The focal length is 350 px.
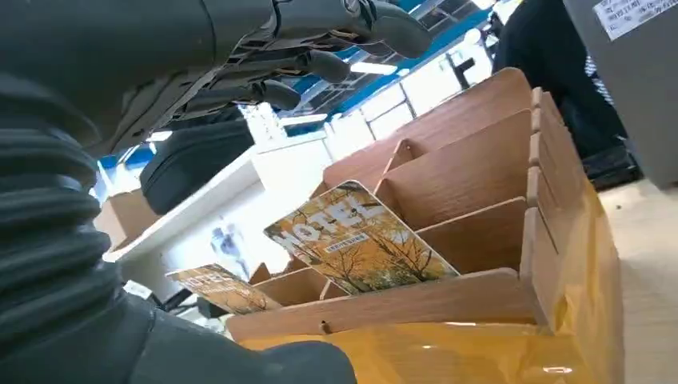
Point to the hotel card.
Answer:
[356,245]

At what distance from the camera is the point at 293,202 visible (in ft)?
2.085
